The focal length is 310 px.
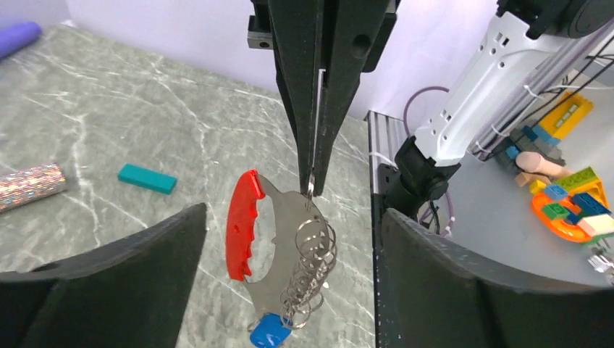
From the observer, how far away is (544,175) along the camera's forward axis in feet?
2.460

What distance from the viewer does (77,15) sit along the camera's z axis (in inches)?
26.80

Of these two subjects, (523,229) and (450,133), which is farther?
(523,229)

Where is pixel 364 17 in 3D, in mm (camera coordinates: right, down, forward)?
(23, -62, 121)

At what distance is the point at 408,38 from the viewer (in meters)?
0.643

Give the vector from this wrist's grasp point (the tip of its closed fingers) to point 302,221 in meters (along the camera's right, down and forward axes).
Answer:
(0.004, 0.009, 0.032)

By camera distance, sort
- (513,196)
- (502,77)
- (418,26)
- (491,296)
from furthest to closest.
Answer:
1. (513,196)
2. (418,26)
3. (502,77)
4. (491,296)

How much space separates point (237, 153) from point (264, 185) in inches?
14.38

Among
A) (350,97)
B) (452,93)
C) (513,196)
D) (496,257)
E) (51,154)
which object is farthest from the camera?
(513,196)

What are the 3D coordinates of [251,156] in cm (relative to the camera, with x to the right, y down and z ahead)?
(-9.7, -3.4, 55.5)

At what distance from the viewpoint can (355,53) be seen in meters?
0.132

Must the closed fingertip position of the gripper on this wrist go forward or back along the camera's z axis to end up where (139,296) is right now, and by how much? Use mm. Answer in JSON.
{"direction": "back", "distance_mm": 59}

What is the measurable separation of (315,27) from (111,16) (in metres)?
0.753

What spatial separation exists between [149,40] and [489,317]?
82.0 centimetres

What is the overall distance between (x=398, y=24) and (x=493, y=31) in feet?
1.026

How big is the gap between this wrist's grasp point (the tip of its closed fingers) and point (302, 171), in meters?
0.025

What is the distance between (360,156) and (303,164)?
50.2 cm

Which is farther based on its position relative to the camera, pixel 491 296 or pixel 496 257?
pixel 496 257

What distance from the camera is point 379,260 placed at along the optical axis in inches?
19.10

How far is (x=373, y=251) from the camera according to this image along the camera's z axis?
499mm

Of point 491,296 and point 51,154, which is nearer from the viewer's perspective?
point 491,296

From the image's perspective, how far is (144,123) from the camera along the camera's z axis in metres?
0.536

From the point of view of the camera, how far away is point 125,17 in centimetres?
67.2

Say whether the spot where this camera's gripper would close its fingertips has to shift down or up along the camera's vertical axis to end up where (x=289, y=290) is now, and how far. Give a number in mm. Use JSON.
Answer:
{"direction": "down", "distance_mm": 58}

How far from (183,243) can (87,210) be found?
37.1cm

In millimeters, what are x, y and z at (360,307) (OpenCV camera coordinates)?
(75, 180, 427)

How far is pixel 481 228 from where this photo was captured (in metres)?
0.603
